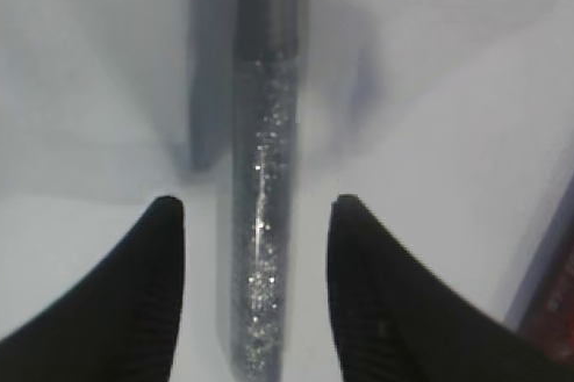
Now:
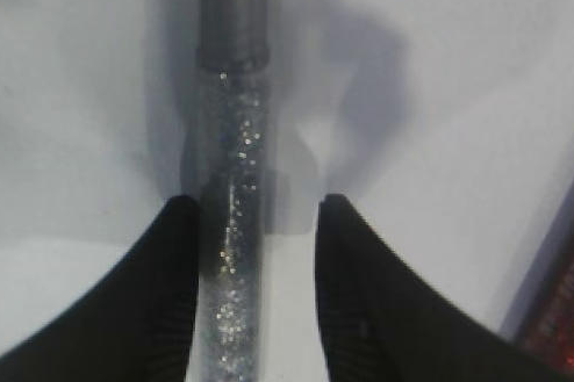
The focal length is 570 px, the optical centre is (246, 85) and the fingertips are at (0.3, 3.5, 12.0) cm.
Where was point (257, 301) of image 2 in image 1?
[284, 271]
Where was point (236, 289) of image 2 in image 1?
[265, 259]
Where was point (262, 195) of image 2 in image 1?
[291, 168]
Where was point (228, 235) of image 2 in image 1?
[258, 207]
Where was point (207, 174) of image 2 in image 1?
[241, 151]
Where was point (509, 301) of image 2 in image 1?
[518, 280]
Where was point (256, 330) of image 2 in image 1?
[282, 299]
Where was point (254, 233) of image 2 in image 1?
[283, 207]
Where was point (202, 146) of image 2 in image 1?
[237, 126]
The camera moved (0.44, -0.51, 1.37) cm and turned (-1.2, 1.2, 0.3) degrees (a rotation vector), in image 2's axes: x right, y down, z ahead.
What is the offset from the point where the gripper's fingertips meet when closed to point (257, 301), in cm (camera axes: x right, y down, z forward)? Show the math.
In image 1: (284, 271)
Lens distortion: small
With the camera's turn undone = (284, 271) rotated by (1.2, -1.2, -0.3) degrees = (273, 257)
Parallax in y = 257 - 301 = -44 px
Pixels from centre = 257 - 85 = 172 px
Depth = (focal length * move down - pixels from centre * move ahead) / parallax = (570 * (-0.51) - 172 * 1.37) / (-44) = (-290.7 - 235.64) / (-44) = -526.34 / (-44) = 12.0 cm
Right of the camera = (x - centre x) * depth / focal length = (257 - 246) * 12.0 / 570 = 0.2 cm
Down from the camera = (y - centre y) * depth / focal length = (301 - 85) * 12.0 / 570 = 4.5 cm
Offset = (right, down, depth) - fingertips = (0.2, 4.5, 12.0) - (0.3, 3.5, 12.0) = (-0.1, 1.0, 0.0) cm
Is that point where the fingertips would close? yes
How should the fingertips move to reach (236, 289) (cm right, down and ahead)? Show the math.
In image 1: (265, 259)
Lens distortion: small
With the camera's turn undone = (265, 259) rotated by (1.2, -1.2, -0.3) degrees = (254, 246)
Parallax in y = 246 - 289 = -43 px
Pixels from centre = 246 - 85 = 161 px
Depth = (focal length * move down - pixels from centre * move ahead) / parallax = (570 * (-0.51) - 161 * 1.37) / (-43) = (-290.7 - 220.57) / (-43) = -511.27 / (-43) = 11.9 cm
Right of the camera = (x - centre x) * depth / focal length = (236 - 246) * 11.9 / 570 = -0.2 cm
Down from the camera = (y - centre y) * depth / focal length = (289 - 85) * 11.9 / 570 = 4.3 cm
Offset = (right, down, depth) - fingertips = (-0.2, 4.3, 11.9) - (0.3, 3.5, 12.0) = (-0.5, 0.8, -0.1) cm
Is that point where the fingertips would close? yes
